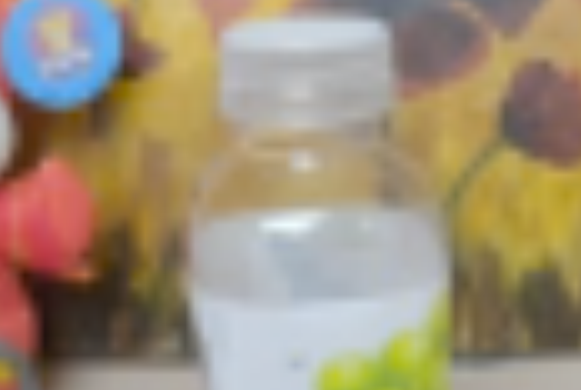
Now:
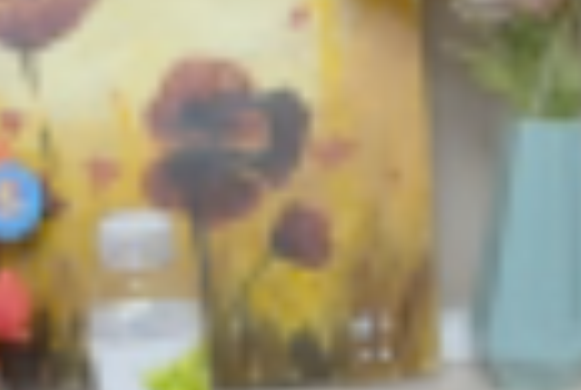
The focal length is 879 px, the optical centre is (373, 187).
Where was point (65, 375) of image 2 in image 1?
[153, 329]
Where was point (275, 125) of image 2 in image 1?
out of view
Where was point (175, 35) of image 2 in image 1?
out of view
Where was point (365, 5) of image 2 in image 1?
out of view
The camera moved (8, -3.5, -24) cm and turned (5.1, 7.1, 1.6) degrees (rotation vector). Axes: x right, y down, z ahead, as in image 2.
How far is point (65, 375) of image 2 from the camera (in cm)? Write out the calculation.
Same point in image 1: (153, 329)
Lens distortion: too large to triangulate
Depth ≈ 62.2 cm
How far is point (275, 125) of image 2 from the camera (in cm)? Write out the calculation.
Same point in image 1: out of view, so can't triangulate
Depth ≈ 63.1 cm
